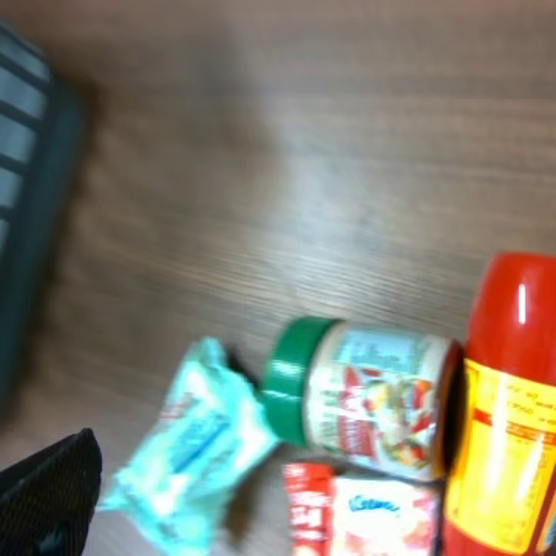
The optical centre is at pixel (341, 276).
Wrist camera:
Compute the offset of the teal packet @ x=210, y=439 from the fingertips (where they meet when closed) in the camera frame, x right, y down, z forward, in millimetres.

[-74, 59, 191]

Using the camera's axis convention (x right, y down, z forward), give the vector in millimetres that goes from the gripper's fingertips to the jar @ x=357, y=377.

[7, 9, 122]

